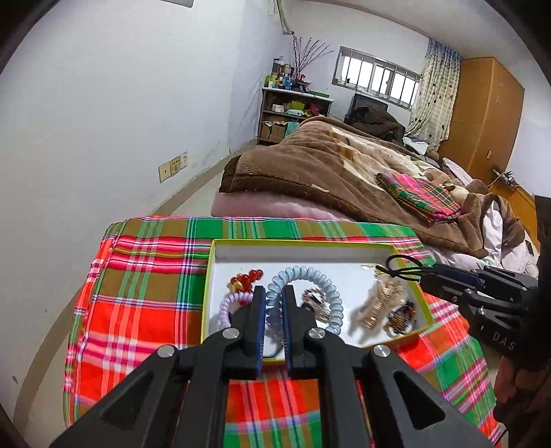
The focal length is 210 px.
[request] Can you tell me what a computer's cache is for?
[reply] A cache keeps frequently used data close at hand so it can be accessed faster.
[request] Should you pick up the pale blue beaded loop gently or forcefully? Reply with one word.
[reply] Gently
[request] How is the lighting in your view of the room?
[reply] Bright and fairly even
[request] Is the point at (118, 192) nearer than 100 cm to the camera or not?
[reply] Yep.
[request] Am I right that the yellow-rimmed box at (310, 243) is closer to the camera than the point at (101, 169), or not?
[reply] Yep.
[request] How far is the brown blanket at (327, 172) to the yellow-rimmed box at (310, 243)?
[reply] Roughly 30.7 cm.
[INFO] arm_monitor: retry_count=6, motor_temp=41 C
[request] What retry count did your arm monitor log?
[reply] The logged retry count was 6.
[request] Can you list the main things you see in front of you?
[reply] I see a shallow tray of beaded jewelry on a plaid cloth, a bed with a brown blanket, a shelf, a curtained window and a wooden cabinet.
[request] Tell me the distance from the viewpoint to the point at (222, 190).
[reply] Roughly 46.2 cm.
